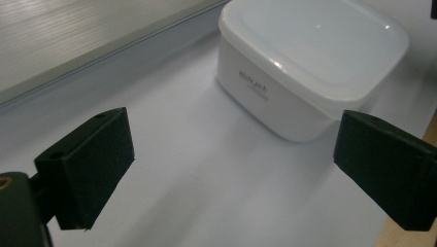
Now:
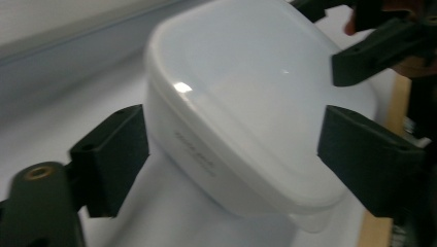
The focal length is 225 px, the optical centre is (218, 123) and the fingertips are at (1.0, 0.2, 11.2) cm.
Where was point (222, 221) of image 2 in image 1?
[278, 148]
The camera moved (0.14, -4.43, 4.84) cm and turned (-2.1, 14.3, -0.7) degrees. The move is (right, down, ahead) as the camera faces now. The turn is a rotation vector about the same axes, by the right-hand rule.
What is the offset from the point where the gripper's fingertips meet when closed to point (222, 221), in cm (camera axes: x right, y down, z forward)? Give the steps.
Match in image 1: (278, 148)
Lens distortion: small
Without the rotation = (278, 148) rotated by (2.1, -14.3, 0.7) degrees = (220, 139)
Parallax in y = 139 - 221 = -82 px
Pixels from centre = 139 - 123 = 16 px
Depth = (focal length · move down - pixels from centre · move ahead) / parallax = (225 · (-4.43) - 16 · 4.84) / (-82) = (-996.75 - 77.44) / (-82) = -1074.19 / (-82) = 13.1 cm
Right of the camera = (x - centre x) · depth / focal length = (222 - 218) · 13.1 / 225 = 0.2 cm
Down from the camera = (y - centre y) · depth / focal length = (221 - 123) · 13.1 / 225 = 5.7 cm
Offset = (right, down, depth) - fingertips = (0.2, 5.7, 13.1) - (1.0, 0.2, 11.2) = (-0.8, 5.5, 1.9) cm
Between the fingers? no
